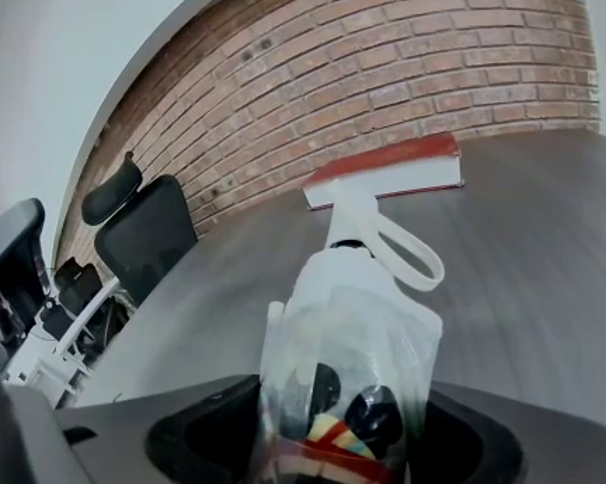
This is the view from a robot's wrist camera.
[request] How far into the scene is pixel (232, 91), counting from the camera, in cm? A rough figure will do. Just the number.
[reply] 67
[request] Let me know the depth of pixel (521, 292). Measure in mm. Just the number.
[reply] 103
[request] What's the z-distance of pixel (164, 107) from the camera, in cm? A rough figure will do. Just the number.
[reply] 75
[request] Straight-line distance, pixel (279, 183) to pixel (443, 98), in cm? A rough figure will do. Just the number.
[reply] 62
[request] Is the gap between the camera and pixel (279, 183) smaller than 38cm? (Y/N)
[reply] N
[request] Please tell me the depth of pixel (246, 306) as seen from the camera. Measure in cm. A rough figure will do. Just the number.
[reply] 25
